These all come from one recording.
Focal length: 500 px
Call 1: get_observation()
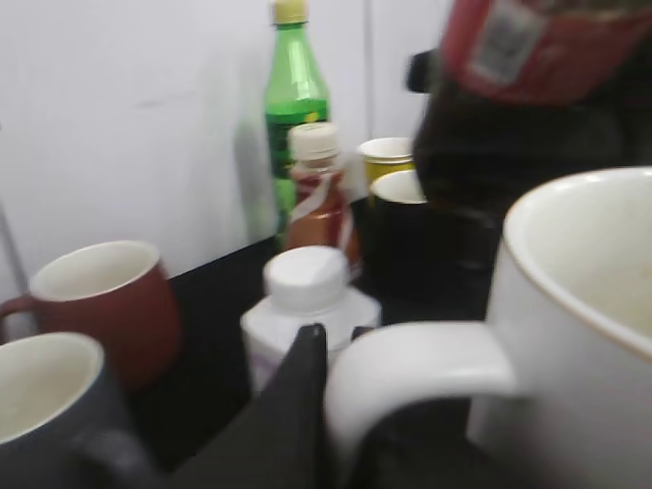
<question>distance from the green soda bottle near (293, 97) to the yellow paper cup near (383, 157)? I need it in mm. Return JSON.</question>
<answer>{"result_mm": 146}</answer>
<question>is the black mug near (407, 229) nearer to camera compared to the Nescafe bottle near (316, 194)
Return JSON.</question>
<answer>{"result": false}</answer>
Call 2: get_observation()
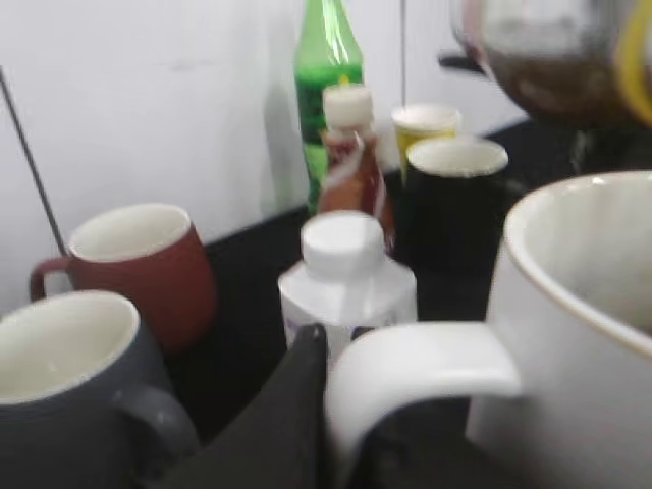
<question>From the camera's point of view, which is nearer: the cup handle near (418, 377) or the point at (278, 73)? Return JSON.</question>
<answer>{"result": "cup handle near (418, 377)"}</answer>
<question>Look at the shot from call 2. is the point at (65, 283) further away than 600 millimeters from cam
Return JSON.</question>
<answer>{"result": false}</answer>
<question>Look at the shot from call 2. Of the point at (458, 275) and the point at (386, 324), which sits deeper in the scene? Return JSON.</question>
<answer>{"result": "point at (458, 275)"}</answer>
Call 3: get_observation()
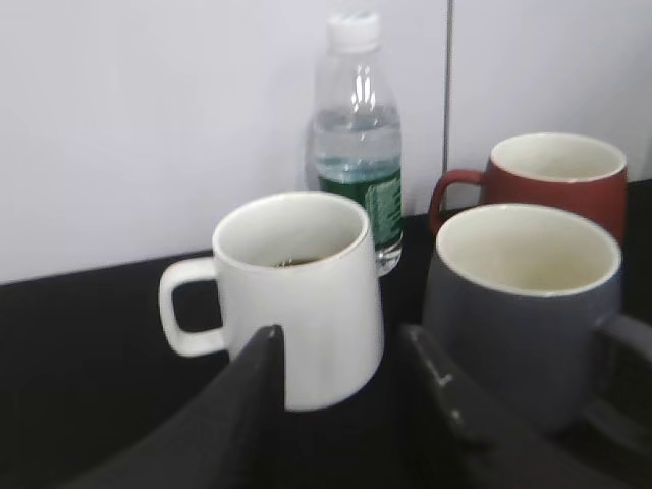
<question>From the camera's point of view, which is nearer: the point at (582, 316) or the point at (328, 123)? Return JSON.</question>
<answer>{"result": "point at (582, 316)"}</answer>
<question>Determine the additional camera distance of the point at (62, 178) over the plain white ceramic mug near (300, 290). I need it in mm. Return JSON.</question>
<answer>{"result_mm": 137}</answer>
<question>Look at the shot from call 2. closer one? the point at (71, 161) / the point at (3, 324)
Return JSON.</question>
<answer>{"result": "point at (3, 324)"}</answer>
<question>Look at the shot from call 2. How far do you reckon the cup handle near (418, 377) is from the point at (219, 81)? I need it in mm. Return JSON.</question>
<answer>{"result_mm": 414}</answer>
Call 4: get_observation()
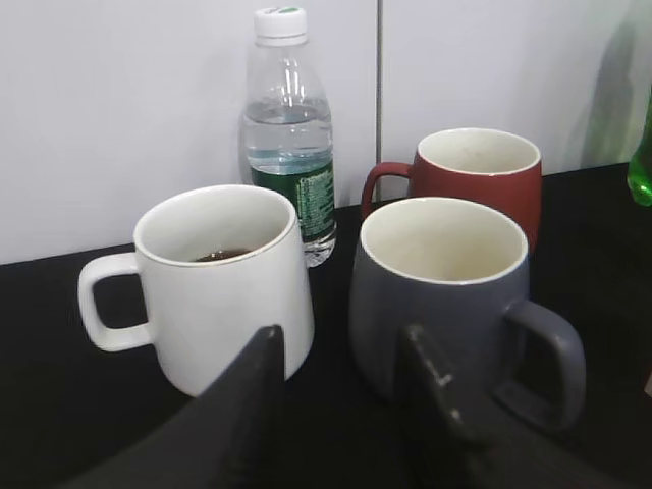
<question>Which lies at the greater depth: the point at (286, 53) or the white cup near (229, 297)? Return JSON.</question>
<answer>{"result": "point at (286, 53)"}</answer>
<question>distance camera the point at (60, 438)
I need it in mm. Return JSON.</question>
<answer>{"result_mm": 243}</answer>
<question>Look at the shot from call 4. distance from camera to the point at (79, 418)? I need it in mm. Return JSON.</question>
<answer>{"result_mm": 252}</answer>
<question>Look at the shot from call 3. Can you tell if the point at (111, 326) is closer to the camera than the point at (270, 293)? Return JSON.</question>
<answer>{"result": false}</answer>
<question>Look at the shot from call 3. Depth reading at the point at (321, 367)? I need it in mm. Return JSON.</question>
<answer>{"result_mm": 245}</answer>
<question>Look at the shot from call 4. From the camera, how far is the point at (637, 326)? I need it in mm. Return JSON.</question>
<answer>{"result_mm": 290}</answer>
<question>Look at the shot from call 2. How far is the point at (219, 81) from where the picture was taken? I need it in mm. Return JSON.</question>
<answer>{"result_mm": 444}</answer>
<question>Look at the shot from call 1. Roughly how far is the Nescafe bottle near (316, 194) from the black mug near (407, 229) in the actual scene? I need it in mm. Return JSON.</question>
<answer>{"result_mm": 102}</answer>
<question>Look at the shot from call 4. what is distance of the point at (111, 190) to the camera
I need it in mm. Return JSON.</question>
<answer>{"result_mm": 371}</answer>
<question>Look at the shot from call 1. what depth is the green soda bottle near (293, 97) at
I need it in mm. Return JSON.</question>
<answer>{"result_mm": 429}</answer>
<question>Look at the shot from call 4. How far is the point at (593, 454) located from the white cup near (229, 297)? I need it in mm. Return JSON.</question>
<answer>{"result_mm": 176}</answer>
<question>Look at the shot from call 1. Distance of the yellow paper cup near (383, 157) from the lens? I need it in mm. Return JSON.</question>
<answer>{"result_mm": 538}</answer>
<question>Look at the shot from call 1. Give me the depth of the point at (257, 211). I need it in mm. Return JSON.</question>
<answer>{"result_mm": 524}</answer>
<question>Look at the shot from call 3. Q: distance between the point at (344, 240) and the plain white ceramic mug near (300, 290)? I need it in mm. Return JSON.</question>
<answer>{"result_mm": 54}</answer>
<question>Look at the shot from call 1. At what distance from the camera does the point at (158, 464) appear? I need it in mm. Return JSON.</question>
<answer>{"result_mm": 277}</answer>
